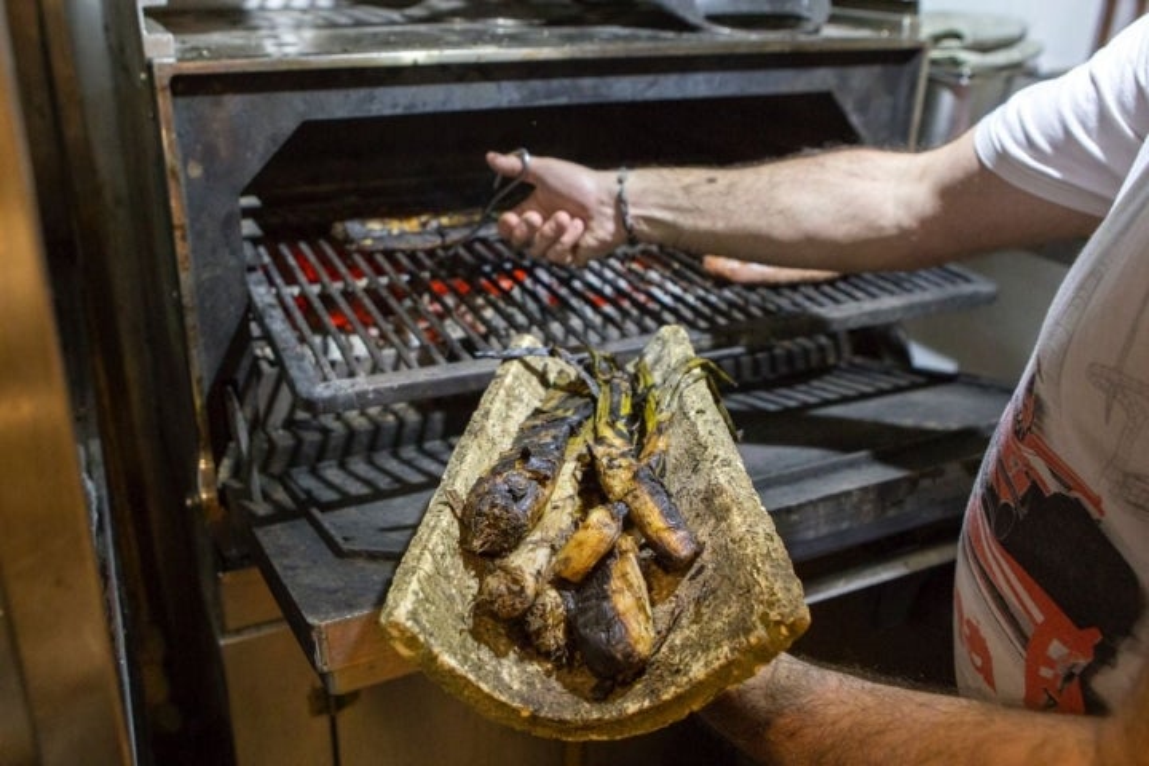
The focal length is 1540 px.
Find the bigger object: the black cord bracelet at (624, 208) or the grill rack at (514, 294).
Judging true size, the larger of the black cord bracelet at (624, 208) and the grill rack at (514, 294) is the grill rack.
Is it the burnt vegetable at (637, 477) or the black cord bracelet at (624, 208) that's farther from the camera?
Out of the burnt vegetable at (637, 477) and the black cord bracelet at (624, 208), the one further from the camera is the black cord bracelet.
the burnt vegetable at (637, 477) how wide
The span of the burnt vegetable at (637, 477) from edge to edge is 0.04 m.
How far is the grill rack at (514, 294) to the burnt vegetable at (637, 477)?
The estimated distance from the burnt vegetable at (637, 477) to the grill rack at (514, 294) is 0.35 m.
